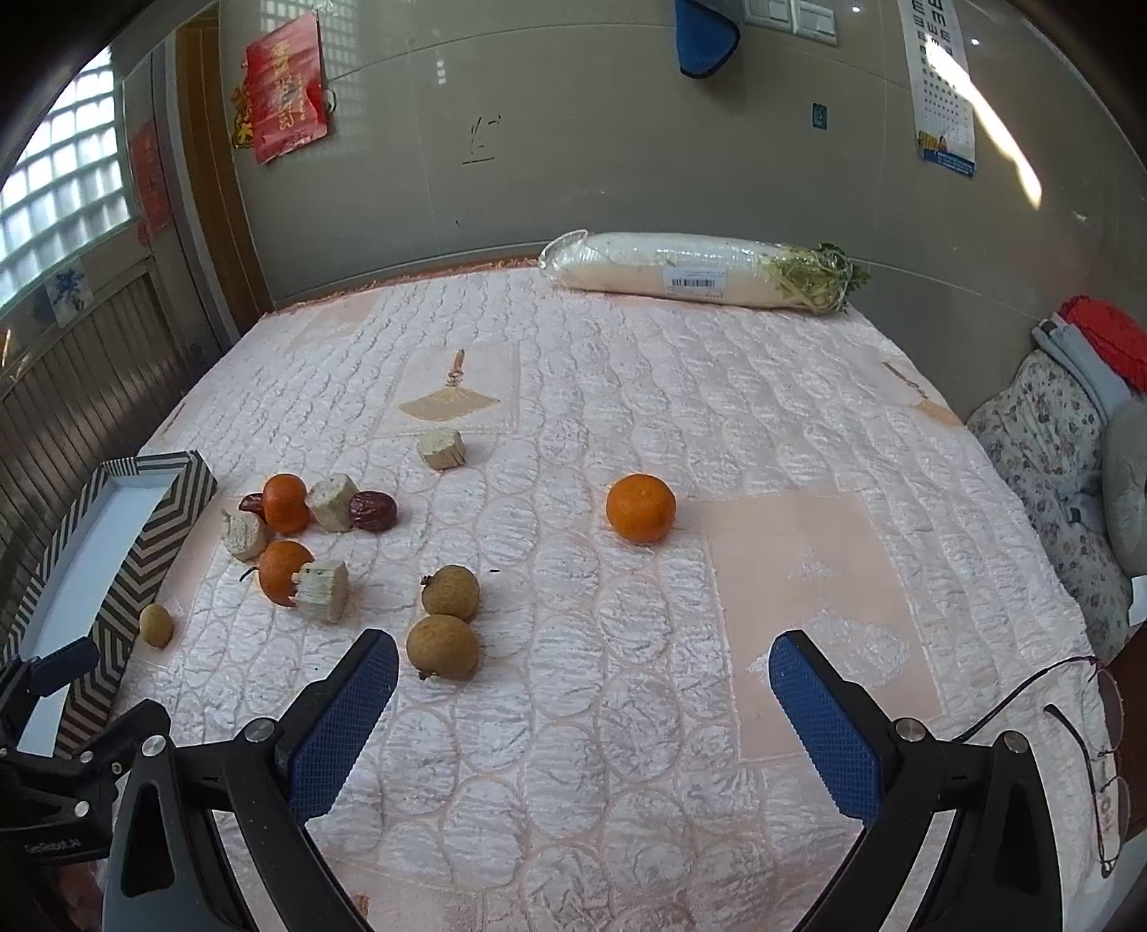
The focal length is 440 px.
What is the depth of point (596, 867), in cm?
11.2
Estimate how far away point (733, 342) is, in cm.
34.3
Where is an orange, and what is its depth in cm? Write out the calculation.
Pixel: (639, 506)
Opposite edges: (606, 508), (675, 508)
Span in pixels = 675 - 606 = 69 px
Real span ~ 3.2 cm
Distance from the camera = focal length * real span / span in pixels = 440 * 3.2 / 69 = 20.4 cm
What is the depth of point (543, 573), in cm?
19.9
